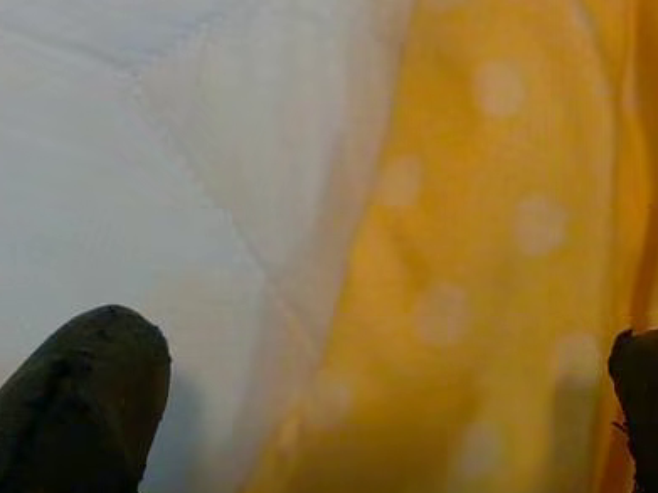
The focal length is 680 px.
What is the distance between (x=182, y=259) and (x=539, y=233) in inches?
2.81

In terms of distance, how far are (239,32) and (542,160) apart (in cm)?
7.3

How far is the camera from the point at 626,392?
0.10 m

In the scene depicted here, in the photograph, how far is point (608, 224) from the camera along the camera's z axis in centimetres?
13.3

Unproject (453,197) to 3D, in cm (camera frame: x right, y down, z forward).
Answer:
(2.4, -0.9, 13.4)

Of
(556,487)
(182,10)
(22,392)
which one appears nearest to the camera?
(22,392)

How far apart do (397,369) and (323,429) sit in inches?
0.74

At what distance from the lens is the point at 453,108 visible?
140 millimetres

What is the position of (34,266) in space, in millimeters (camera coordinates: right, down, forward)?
(-57, 4, 134)

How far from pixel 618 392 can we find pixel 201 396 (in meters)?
0.08

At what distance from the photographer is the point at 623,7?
141 millimetres

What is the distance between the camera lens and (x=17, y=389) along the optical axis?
75mm

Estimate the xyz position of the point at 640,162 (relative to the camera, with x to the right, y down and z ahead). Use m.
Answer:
(0.063, -0.017, 0.138)

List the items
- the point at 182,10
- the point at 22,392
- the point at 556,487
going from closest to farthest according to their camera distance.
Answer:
the point at 22,392 < the point at 556,487 < the point at 182,10

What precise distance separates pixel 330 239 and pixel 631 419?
7.2 centimetres

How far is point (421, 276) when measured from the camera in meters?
0.13

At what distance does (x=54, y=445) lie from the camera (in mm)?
68

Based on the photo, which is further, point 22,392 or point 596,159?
point 596,159

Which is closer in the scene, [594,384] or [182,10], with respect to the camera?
[594,384]

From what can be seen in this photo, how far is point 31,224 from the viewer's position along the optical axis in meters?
0.14

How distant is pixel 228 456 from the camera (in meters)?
0.14

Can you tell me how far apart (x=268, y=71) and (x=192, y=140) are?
0.95 inches
